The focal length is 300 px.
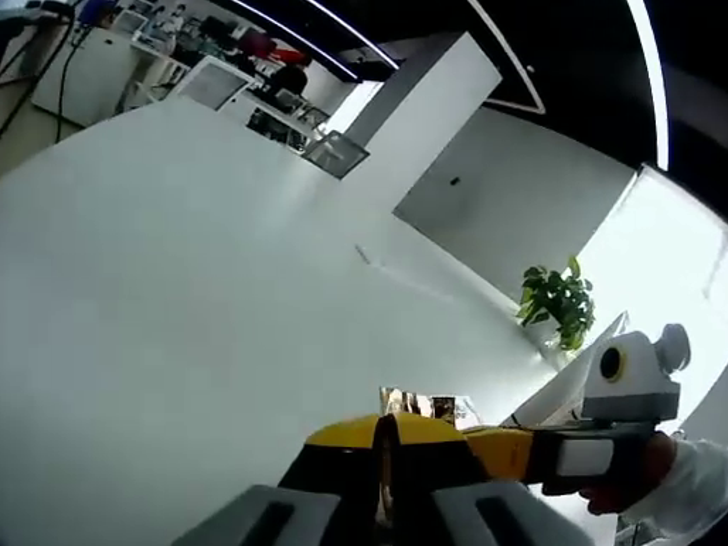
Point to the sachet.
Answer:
[419,406]

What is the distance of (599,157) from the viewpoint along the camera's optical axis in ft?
7.095

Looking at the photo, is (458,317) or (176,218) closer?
(176,218)

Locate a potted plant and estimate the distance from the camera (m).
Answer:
(557, 303), 0.920 m

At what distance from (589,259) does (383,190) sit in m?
2.108

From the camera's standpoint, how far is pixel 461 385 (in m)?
0.315

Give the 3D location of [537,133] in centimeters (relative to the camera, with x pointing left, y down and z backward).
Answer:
(-198.7, -162.6, -275.5)

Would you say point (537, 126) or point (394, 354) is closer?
point (394, 354)

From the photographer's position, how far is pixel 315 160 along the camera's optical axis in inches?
85.62

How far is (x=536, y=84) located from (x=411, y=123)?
5.088 ft

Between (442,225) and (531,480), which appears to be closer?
(531,480)

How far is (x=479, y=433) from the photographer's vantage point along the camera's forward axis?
0.129m

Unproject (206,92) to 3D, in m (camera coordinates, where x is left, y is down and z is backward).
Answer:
(0.812, -0.920, -1.163)

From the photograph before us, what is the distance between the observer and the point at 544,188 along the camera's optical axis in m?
2.546

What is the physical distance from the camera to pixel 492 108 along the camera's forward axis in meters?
3.305

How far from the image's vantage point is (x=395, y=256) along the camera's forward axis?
611mm

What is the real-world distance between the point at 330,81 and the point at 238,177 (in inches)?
233.06

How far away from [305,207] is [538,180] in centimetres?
298.9

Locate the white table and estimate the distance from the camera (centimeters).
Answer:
[169,306], 15.1 centimeters

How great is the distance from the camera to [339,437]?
0.266 ft
